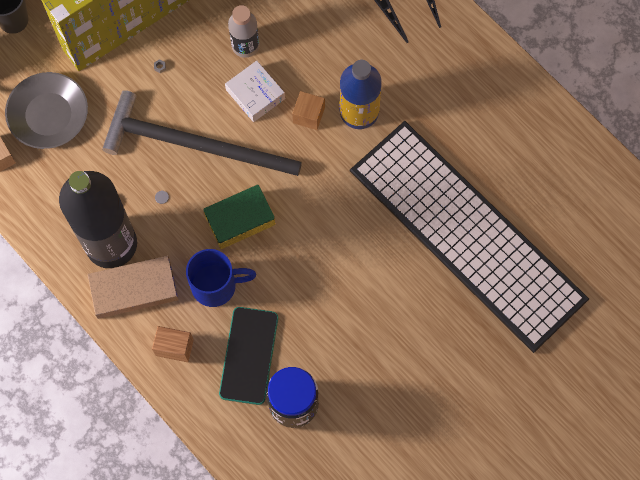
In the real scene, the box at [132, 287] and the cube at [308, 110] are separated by 1.4 ft, point to point.
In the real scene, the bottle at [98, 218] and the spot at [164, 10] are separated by 1.7 ft, point to point.
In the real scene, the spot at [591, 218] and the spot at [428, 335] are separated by 1.1 ft, point to point.
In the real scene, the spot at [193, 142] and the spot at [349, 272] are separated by 1.1 ft, point to point.
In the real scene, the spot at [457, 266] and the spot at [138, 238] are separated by 1.8 ft, point to point.
